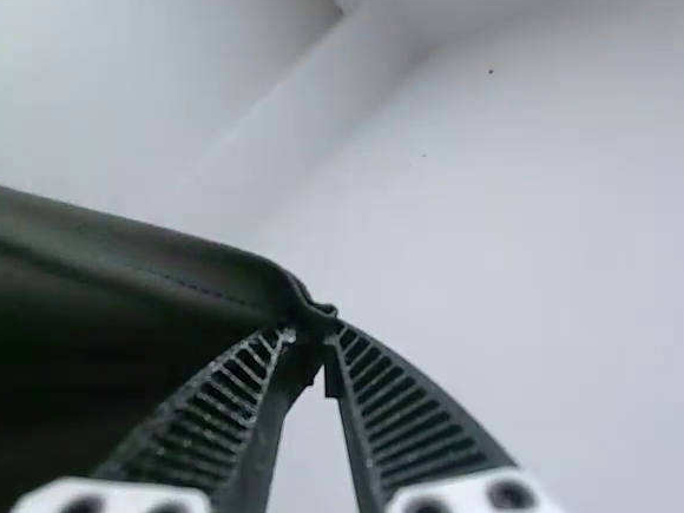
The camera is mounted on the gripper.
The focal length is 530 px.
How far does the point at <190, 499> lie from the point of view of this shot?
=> Approximately 7.3cm
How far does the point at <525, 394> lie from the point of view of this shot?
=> Approximately 32.5cm
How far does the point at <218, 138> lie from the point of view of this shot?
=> Approximately 87.6cm
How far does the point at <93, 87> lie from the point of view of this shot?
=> Approximately 81.0cm
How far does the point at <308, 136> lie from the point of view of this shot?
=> Approximately 85.6cm
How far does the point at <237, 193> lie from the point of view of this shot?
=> Approximately 83.7cm
